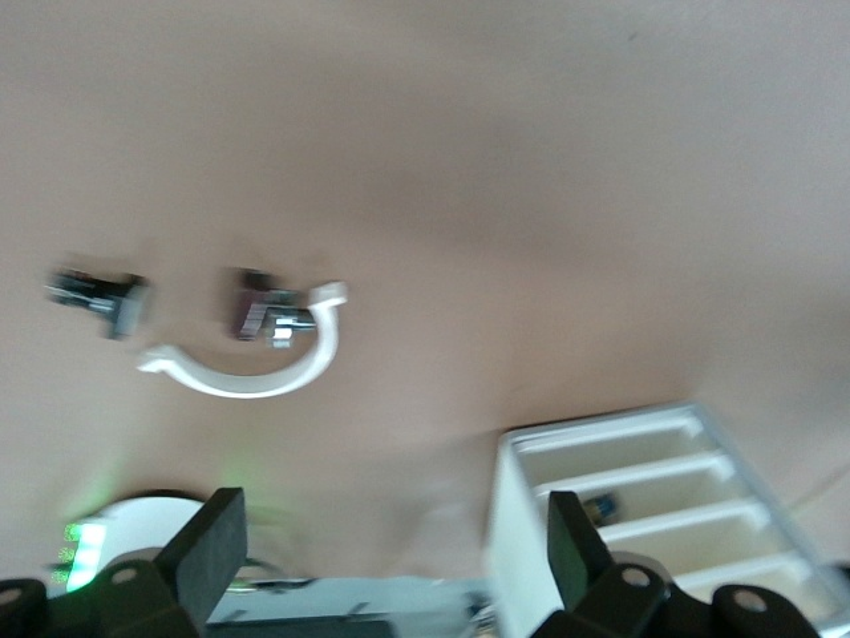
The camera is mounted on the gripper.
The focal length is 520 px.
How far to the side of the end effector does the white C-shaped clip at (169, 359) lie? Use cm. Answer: left 23 cm
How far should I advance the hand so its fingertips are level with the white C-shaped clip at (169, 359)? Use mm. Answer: 314 mm
